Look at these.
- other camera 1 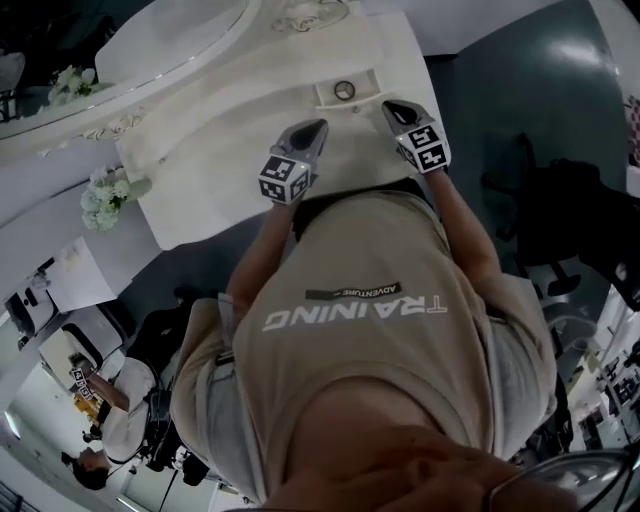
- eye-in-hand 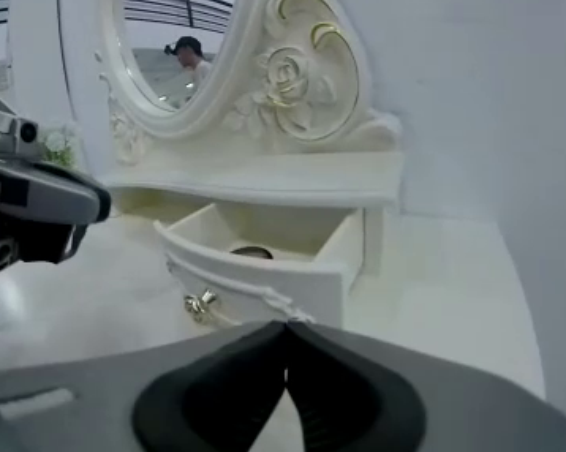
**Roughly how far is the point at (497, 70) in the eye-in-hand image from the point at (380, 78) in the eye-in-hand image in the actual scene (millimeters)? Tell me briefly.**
About 132 mm.

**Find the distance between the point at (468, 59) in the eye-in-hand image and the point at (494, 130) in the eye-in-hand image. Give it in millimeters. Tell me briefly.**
Just about 82 mm.

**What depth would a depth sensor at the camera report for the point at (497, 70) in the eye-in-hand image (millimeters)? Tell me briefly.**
About 164 mm.

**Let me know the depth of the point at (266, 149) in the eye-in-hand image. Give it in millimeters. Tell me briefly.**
I'd say 332 mm.

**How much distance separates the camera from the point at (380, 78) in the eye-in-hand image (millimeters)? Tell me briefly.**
It's roughly 239 mm from the lens.

